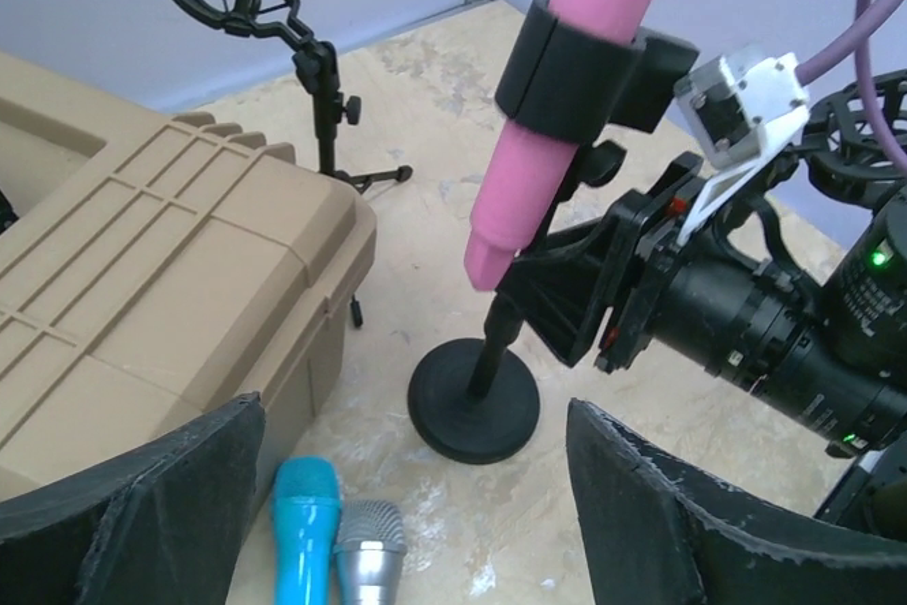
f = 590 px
If a function returns true when its first argument is nearer the camera, does `check(the pink microphone at <508, 193>, the silver microphone at <371, 531>)` return true?
Yes
Using a camera frame where z increases straight out from the lens, is the z value of the pink microphone at <508, 193> smaller than that of the blue microphone at <307, 490>?
Yes
From the camera's view, which way, left or right, would the blue microphone at <307, 490> need to slide to meet the gripper?
Right
Which sits closer to the frame's right border: the blue microphone at <307, 490> or the pink microphone at <508, 193>?
The pink microphone
If the pink microphone at <508, 193> got shoved toward the silver microphone at <371, 531>, would it move to the right from the camera's view?
No
